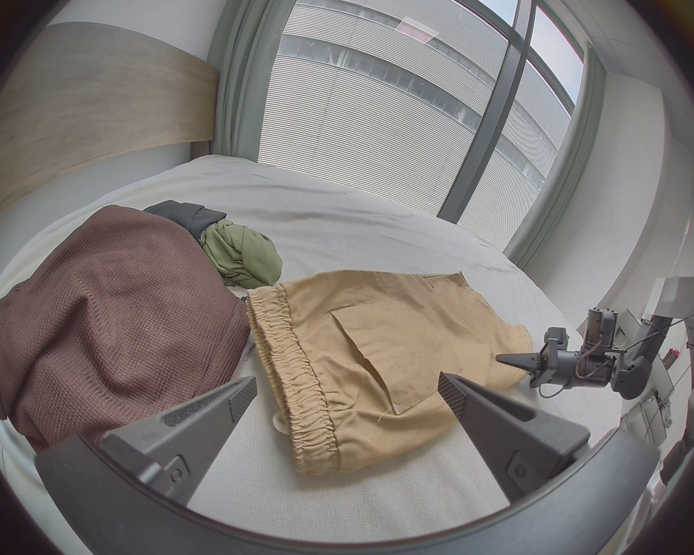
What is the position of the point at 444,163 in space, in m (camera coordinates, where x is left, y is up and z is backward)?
(-0.675, 0.794, -1.160)

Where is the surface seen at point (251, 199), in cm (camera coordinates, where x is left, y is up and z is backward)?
(24.2, 20.1, -44.7)

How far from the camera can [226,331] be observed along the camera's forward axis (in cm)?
15.7

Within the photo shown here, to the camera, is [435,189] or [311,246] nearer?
[311,246]

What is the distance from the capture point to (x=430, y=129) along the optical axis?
1.014 m

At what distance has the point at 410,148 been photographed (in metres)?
1.078

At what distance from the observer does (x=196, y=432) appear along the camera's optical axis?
4.0cm

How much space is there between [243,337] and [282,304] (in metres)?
0.053

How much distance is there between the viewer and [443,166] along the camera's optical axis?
3.843 ft

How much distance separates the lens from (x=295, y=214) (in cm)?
44.5

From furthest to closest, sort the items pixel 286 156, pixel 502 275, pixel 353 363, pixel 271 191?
pixel 286 156, pixel 502 275, pixel 271 191, pixel 353 363

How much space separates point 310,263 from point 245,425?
245 millimetres

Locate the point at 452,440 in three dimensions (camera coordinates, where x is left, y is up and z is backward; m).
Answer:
(-0.113, -0.172, -0.153)

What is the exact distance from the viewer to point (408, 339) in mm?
204

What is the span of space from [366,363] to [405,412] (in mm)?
53

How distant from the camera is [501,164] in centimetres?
107.4

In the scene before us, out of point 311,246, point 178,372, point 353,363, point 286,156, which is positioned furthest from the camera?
point 286,156

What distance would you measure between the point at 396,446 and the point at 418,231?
0.701 m

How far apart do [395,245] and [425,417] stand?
1.348 feet

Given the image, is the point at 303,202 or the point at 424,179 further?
the point at 424,179

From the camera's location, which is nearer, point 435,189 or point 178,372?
point 178,372

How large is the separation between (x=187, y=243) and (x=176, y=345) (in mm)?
136

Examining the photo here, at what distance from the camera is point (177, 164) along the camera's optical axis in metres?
0.581
